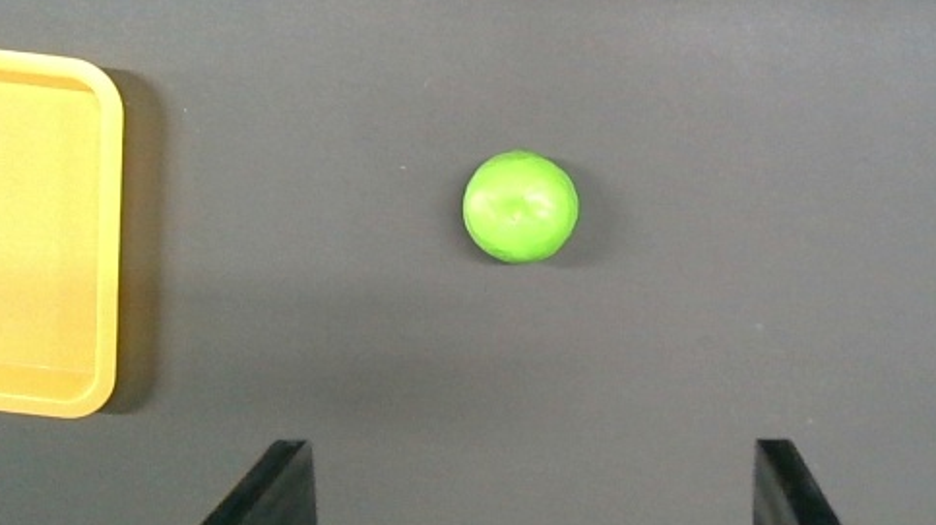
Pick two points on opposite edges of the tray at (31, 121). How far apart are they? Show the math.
Physical span ≈ 26.3 cm
Edge pixels: (33, 55), (33, 413)
Span in pixels = 413 - 55 = 358 px
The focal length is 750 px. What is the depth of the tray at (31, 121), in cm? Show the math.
Distance from the camera = focal length * physical span / span in pixels = 750 * 26.3 / 358 = 55.1 cm
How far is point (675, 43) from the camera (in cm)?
53.7
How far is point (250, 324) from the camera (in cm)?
57.0
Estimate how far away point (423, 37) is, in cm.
53.8
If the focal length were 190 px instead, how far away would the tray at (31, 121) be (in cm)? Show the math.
Distance from the camera = focal length * physical span / span in pixels = 190 * 26.3 / 358 = 14.0 cm
